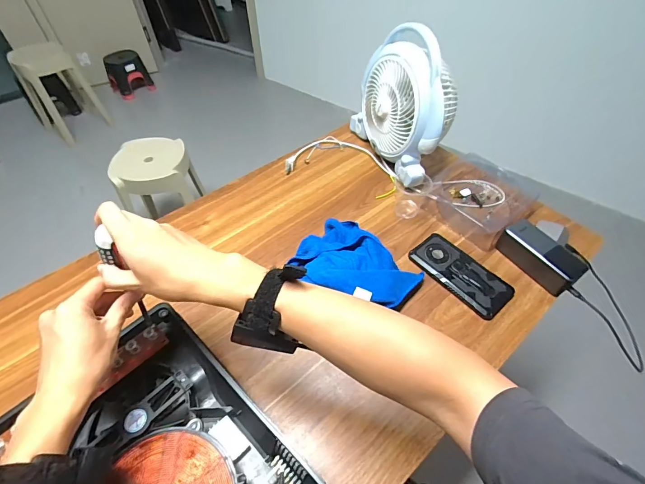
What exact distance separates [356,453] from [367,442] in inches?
0.80

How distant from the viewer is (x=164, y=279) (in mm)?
334

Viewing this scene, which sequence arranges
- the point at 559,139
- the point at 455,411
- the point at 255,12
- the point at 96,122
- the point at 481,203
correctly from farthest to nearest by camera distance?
the point at 255,12, the point at 96,122, the point at 559,139, the point at 481,203, the point at 455,411

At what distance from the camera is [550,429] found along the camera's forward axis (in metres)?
0.240

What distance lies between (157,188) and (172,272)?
1416 mm

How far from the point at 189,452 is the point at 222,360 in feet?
0.432

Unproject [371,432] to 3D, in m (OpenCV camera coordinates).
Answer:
(0.063, 0.247, 0.453)

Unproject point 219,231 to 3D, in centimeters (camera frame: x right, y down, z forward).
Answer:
(-19.6, -1.9, 66.8)

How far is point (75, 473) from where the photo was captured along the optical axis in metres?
0.313

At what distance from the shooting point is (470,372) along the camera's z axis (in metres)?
0.286

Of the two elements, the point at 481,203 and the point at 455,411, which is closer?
the point at 455,411

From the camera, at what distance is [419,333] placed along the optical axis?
0.302m

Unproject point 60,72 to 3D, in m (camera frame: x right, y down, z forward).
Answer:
(-1.623, -1.054, 2.168)

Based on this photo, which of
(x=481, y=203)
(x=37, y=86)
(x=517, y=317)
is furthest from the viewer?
(x=37, y=86)

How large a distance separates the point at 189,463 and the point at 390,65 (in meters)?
0.719

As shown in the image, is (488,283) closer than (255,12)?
Yes

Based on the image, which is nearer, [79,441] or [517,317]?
[79,441]

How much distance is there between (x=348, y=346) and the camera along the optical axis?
1.008 feet

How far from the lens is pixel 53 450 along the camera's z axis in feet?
0.943

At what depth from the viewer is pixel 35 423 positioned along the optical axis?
11.70 inches

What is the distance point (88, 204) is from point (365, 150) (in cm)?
161.8

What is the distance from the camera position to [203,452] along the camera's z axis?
39.0 centimetres

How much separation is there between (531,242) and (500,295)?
0.362 feet
